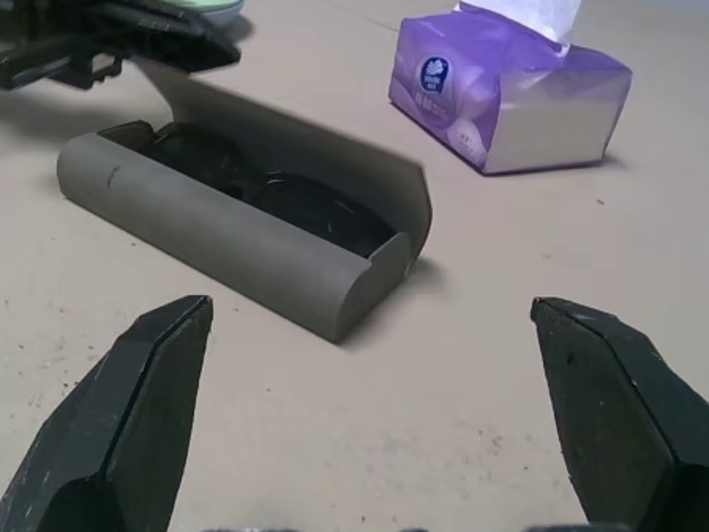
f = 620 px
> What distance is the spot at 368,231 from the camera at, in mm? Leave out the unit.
256
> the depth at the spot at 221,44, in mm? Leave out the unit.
308
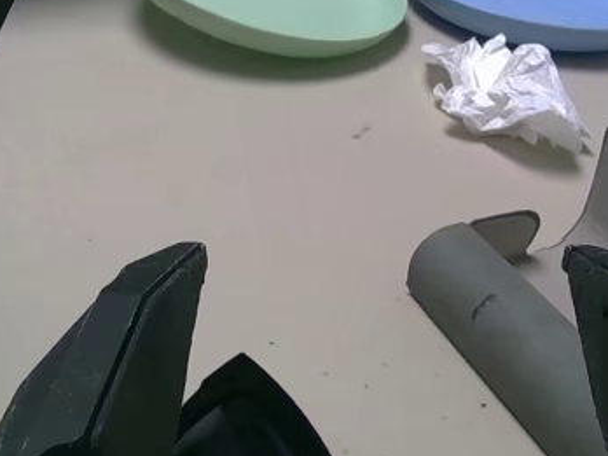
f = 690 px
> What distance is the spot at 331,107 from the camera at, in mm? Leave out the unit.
362
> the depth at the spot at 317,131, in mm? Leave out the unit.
342
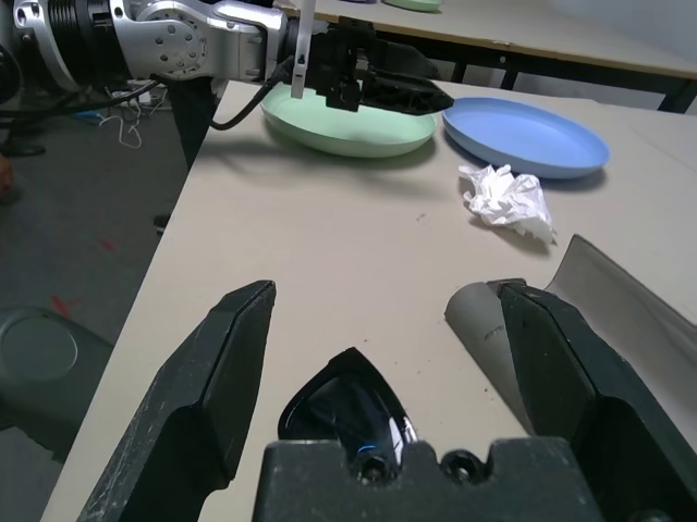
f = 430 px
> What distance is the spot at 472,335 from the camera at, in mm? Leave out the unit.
246
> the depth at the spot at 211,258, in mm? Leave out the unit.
276
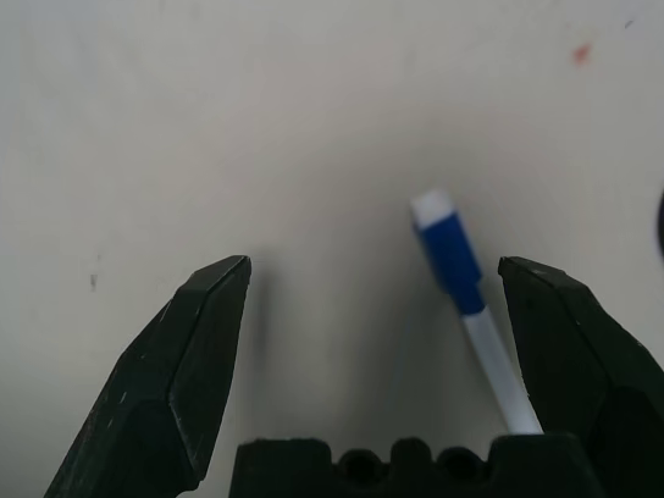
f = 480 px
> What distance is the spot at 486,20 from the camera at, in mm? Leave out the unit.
149
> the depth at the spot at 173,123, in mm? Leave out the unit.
142
